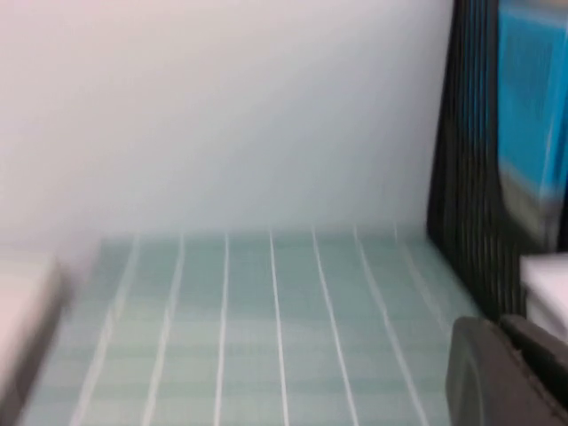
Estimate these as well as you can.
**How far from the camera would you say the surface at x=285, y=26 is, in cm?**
50.2 cm.

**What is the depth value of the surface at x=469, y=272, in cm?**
47.3 cm.

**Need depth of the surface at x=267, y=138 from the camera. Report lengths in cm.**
54.6 cm.

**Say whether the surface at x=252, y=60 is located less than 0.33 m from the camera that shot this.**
No.

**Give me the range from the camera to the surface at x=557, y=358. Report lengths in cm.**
9.0 cm.

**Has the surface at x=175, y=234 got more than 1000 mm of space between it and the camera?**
No.

